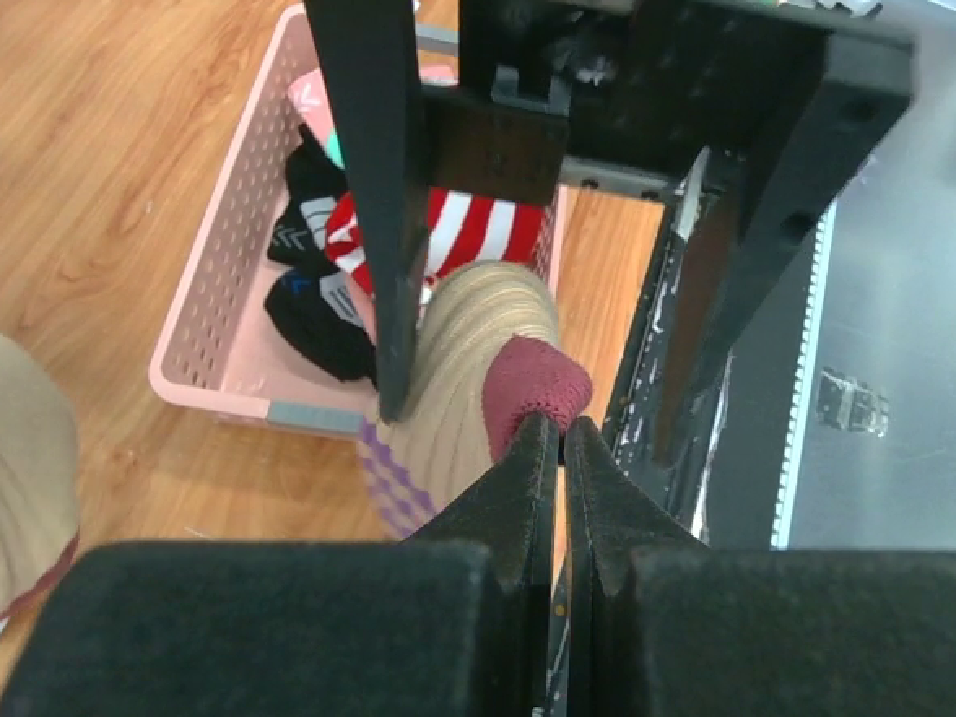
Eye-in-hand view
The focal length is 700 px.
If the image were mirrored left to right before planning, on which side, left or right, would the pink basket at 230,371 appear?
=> Right
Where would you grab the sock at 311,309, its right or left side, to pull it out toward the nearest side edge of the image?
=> Left
